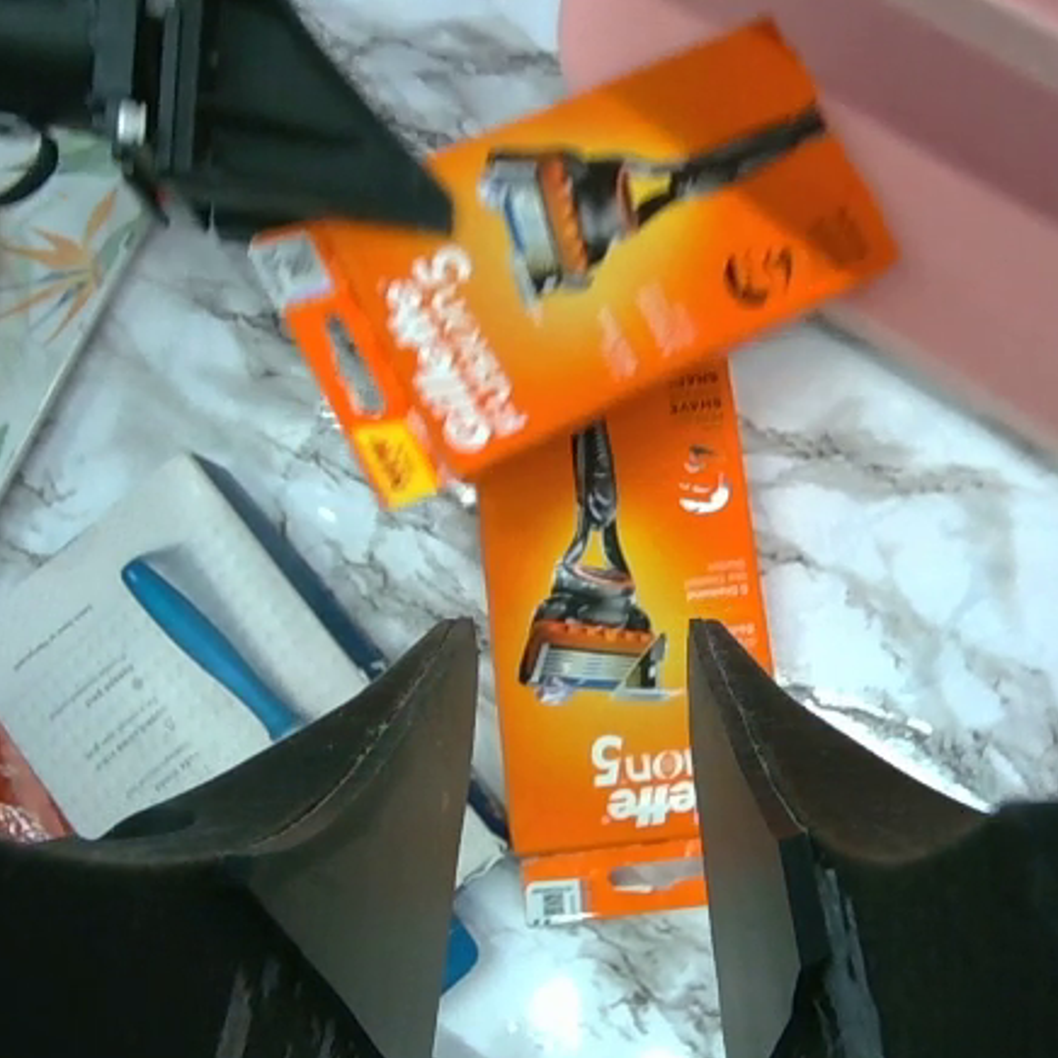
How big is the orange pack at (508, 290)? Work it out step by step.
True span ≈ 19.7 cm
Edge pixels: (317, 381), (830, 138)
Span in pixels = sqrt((830 - 317)^2 + (381 - 138)^2) = 568 px
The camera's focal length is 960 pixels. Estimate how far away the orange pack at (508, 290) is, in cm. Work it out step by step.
Depth = focal length * true span / span in pixels = 960 * 19.7 / 568 = 33.3 cm
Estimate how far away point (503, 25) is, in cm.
41.6
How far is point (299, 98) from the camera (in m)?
0.288
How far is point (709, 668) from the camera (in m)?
0.121
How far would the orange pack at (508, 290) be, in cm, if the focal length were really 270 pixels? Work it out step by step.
Depth = focal length * true span / span in pixels = 270 * 19.7 / 568 = 9.4 cm
